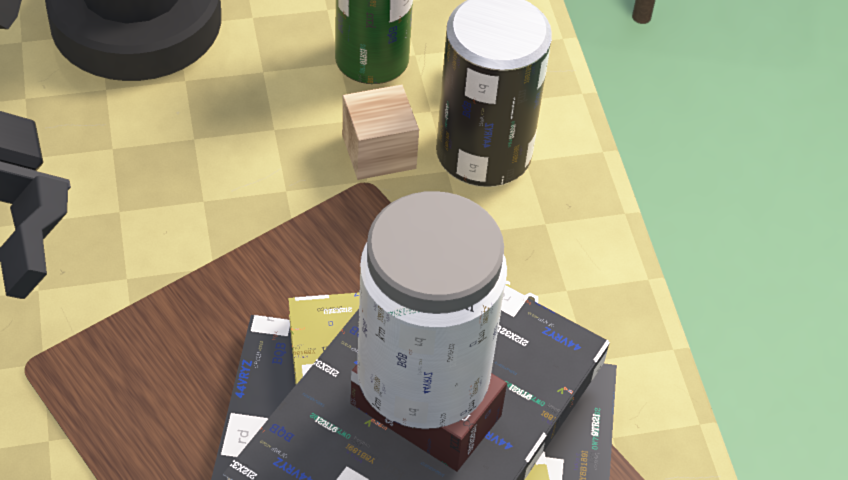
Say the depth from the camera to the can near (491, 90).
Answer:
97.0 cm
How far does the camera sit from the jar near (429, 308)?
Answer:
73.8 cm
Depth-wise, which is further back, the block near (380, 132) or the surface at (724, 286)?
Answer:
The surface at (724, 286)
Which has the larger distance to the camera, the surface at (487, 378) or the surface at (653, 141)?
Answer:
The surface at (653, 141)
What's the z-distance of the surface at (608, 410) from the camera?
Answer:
93.0 cm
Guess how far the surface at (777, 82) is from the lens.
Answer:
217.6 cm
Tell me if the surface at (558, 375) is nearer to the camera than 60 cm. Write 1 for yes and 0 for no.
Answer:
0
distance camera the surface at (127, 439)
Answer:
91.7 cm
